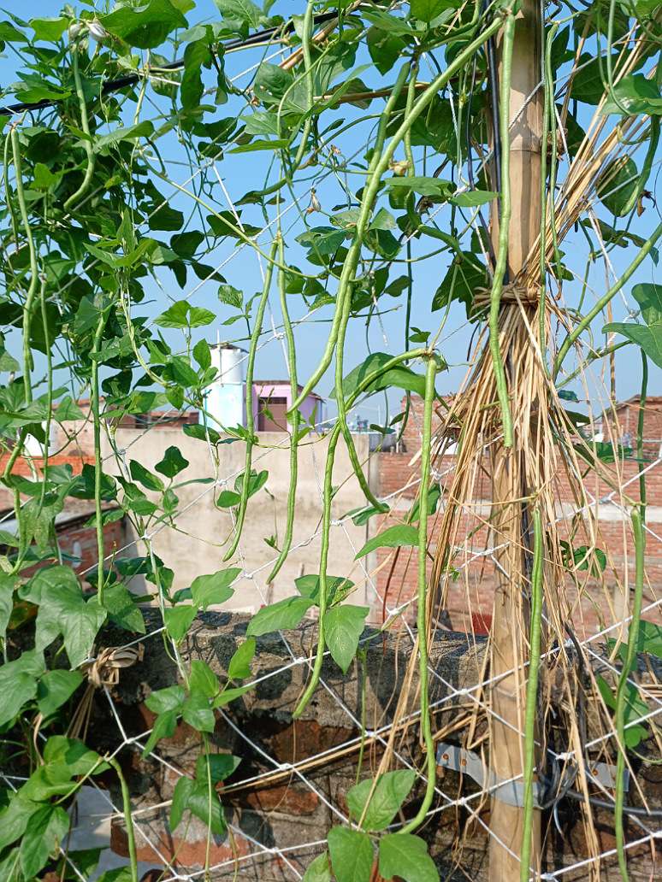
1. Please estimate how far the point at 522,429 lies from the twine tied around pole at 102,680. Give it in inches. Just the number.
22.4
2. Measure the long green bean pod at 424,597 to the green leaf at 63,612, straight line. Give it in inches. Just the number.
16.0
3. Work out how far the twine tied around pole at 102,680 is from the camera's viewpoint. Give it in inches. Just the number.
42.6
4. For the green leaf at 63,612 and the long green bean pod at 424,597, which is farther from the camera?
green leaf
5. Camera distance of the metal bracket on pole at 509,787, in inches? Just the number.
36.4
